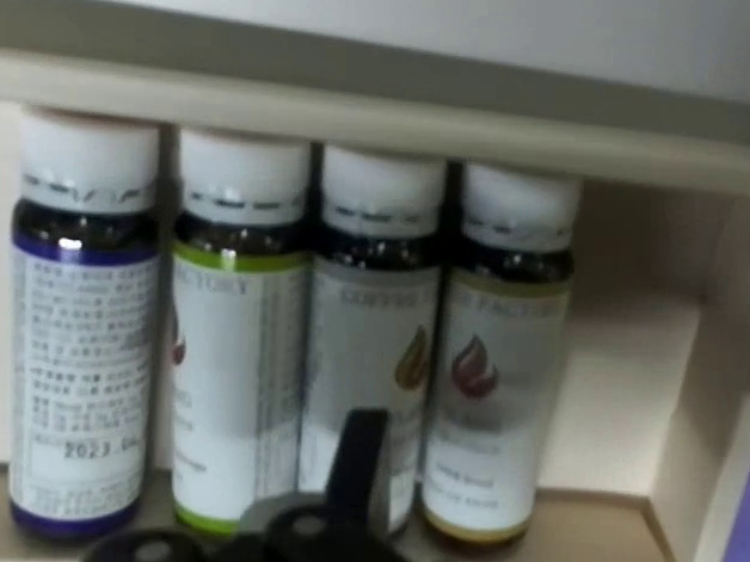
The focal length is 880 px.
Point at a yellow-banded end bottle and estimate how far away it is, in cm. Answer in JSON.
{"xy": [497, 390], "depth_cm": 17.4}
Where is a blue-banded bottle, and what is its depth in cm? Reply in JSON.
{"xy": [85, 366], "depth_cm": 15.6}
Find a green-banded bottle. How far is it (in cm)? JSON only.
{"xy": [240, 380], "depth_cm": 16.5}
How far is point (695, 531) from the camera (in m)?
0.19
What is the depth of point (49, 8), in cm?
15.3
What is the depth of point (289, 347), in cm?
16.7
